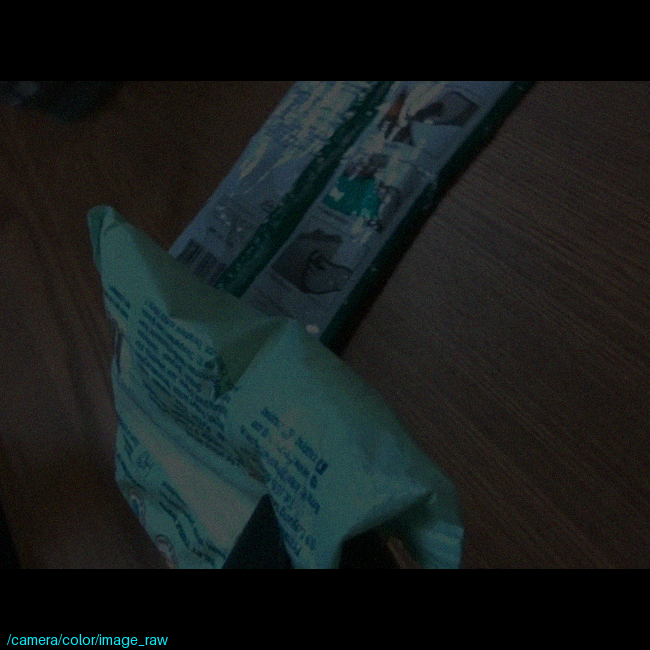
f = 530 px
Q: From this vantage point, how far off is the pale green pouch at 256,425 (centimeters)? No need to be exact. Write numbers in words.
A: nine centimetres
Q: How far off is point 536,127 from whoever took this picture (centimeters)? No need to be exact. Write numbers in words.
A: twenty-seven centimetres
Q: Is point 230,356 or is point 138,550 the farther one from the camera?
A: point 138,550
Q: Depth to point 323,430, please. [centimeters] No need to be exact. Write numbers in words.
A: eight centimetres
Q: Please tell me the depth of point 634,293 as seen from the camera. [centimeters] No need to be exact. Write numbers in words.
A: twenty-two centimetres
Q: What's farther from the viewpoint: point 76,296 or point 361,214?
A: point 76,296
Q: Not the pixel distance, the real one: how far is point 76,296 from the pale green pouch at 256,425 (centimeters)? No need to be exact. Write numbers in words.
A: thirty-seven centimetres
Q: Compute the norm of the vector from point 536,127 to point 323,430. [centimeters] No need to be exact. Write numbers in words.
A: twenty-four centimetres
